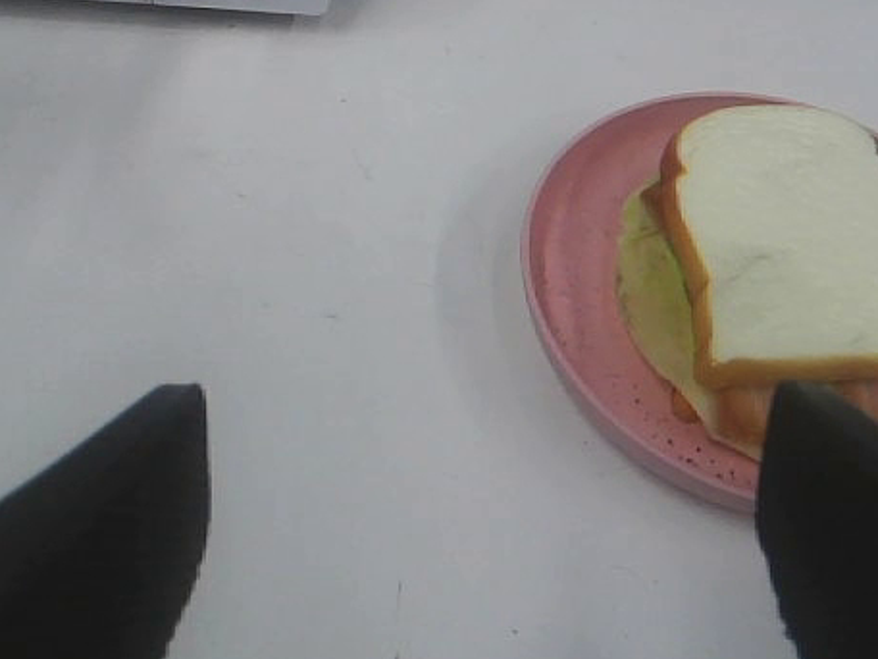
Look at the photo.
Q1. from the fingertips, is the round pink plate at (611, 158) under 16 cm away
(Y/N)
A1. N.

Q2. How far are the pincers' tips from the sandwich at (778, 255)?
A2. Roughly 29.0 cm.

